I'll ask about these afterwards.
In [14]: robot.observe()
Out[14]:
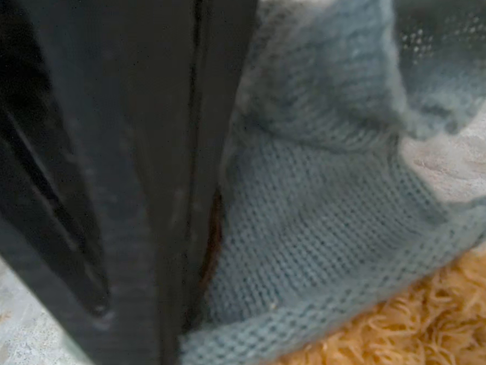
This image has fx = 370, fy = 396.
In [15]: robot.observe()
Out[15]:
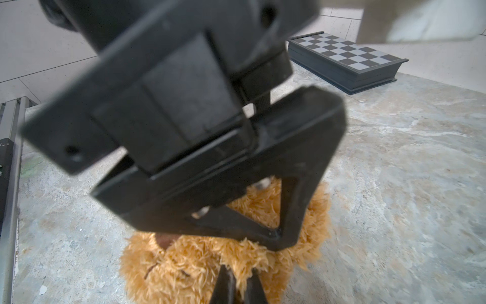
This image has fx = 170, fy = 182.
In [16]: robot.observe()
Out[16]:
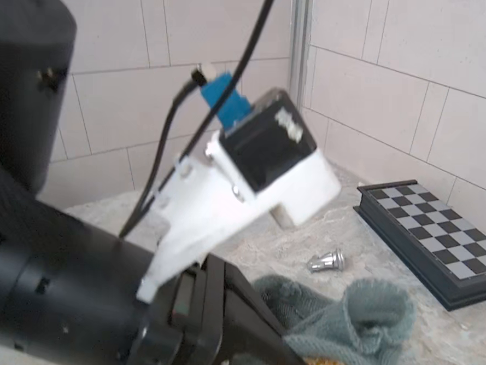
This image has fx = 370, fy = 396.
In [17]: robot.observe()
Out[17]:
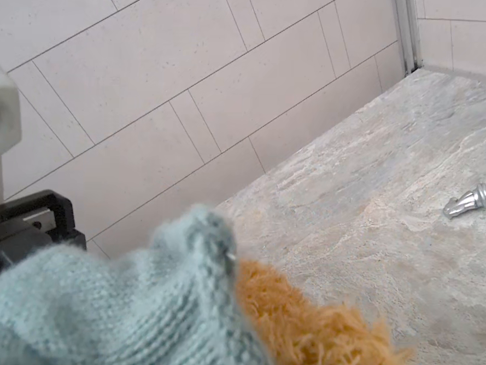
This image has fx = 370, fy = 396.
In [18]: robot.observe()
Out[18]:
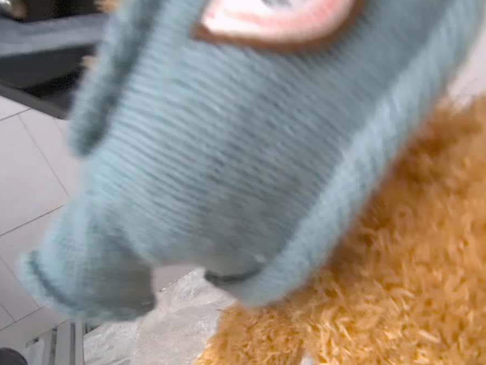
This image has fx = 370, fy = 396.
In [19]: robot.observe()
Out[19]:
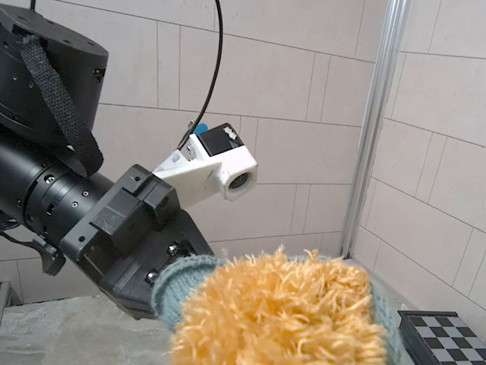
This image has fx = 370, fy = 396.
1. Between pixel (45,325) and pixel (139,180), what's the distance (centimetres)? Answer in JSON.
{"value_cm": 48.2}
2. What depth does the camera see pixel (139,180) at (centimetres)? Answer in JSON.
{"value_cm": 23.9}
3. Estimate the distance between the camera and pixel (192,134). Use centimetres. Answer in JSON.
{"value_cm": 29.5}
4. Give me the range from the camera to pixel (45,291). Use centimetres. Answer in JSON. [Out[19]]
{"value_cm": 72.1}
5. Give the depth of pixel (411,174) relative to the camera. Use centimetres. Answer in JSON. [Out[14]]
{"value_cm": 8.6}
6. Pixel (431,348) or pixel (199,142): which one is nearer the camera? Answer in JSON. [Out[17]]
{"value": "pixel (431,348)"}
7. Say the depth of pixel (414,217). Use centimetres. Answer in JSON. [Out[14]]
{"value_cm": 8.2}
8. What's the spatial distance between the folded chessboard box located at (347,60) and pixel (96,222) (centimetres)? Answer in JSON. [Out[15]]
{"value_cm": 51.0}
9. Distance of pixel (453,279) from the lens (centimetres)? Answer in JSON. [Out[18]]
{"value_cm": 9.0}
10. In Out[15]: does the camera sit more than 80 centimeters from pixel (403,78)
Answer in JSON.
{"value": false}
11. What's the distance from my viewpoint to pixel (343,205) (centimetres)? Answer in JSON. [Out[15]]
{"value_cm": 19.8}
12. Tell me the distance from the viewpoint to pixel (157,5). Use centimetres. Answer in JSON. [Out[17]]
{"value_cm": 62.6}
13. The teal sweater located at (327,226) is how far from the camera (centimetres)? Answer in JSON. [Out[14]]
{"value_cm": 8.0}
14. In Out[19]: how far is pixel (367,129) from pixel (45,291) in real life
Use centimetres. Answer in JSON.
{"value_cm": 74.0}
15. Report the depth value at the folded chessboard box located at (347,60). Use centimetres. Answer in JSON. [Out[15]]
{"value_cm": 36.0}
